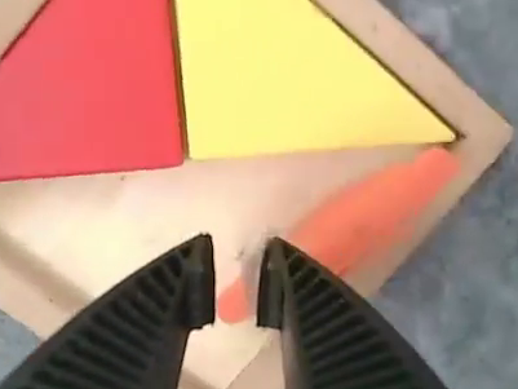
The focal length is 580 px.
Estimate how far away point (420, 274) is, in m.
0.17
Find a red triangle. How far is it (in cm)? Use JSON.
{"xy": [78, 98], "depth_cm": 14.2}
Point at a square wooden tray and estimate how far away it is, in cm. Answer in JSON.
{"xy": [32, 243], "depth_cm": 15.6}
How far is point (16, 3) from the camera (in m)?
0.14
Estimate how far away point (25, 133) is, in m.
0.14
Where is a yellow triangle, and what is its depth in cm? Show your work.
Location: (277, 79)
Endpoints: (187, 139), (312, 2)
Size in pixels = √((312 - 187)² + (139 - 2)²) = 185 px
Actual size ≈ 4.6 cm
Distance from the camera = focal length · actual size / size in pixels = 580 · 4.6 / 185 = 14.4 cm
